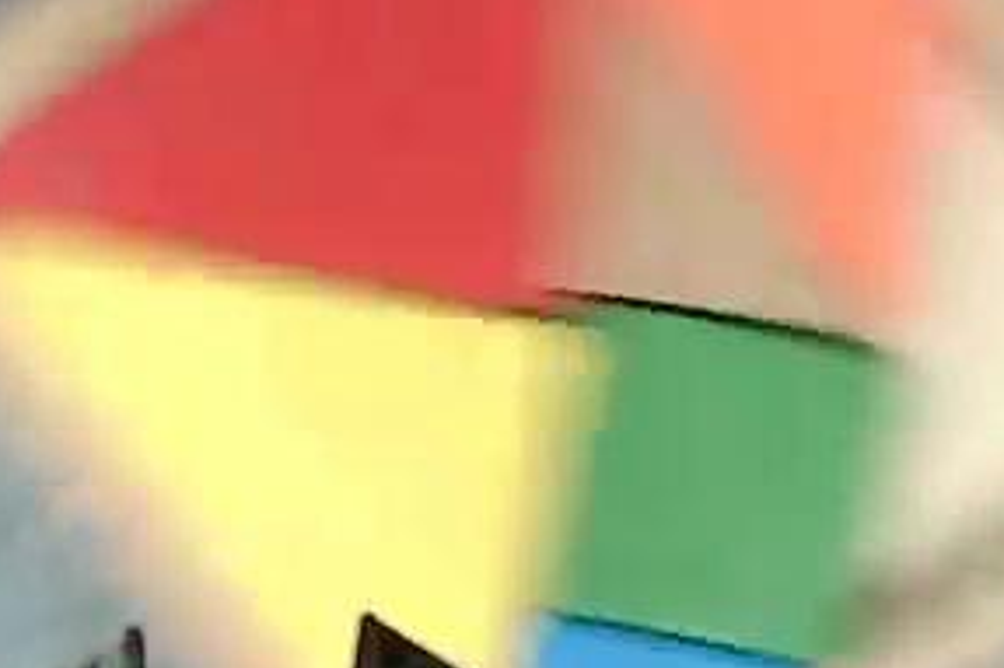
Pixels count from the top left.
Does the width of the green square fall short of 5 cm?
yes
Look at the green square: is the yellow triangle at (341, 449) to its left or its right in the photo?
left
